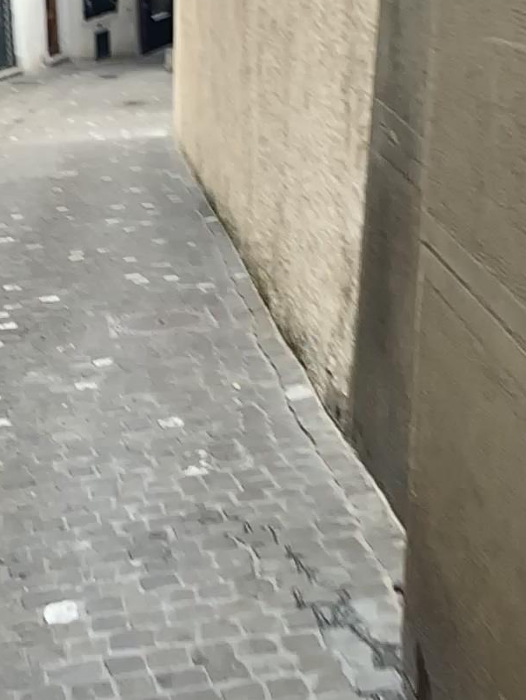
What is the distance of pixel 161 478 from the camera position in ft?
14.0

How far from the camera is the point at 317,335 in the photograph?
16.0 feet

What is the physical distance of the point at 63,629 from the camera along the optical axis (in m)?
3.28

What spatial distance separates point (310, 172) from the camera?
4.87 meters

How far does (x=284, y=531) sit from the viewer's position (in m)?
3.80
